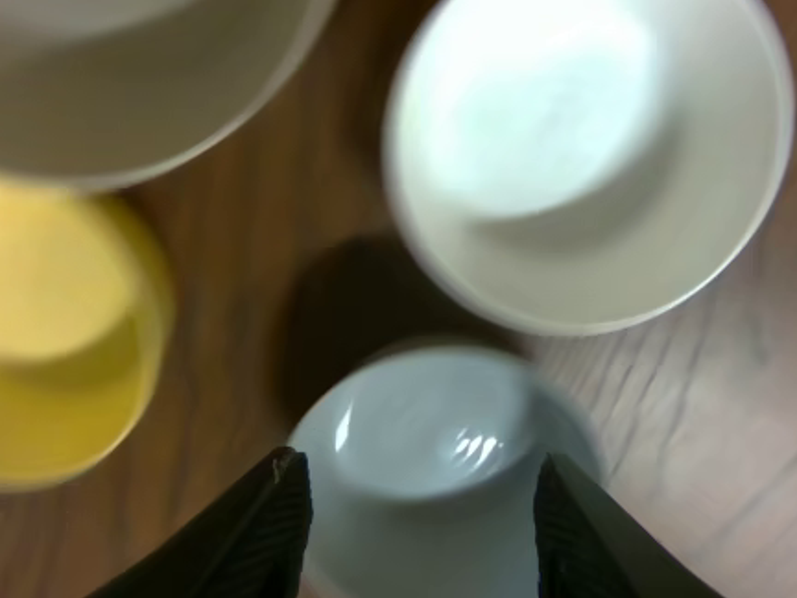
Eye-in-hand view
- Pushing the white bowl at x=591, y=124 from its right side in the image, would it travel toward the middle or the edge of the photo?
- The middle.
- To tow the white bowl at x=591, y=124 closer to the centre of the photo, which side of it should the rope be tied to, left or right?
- Left.
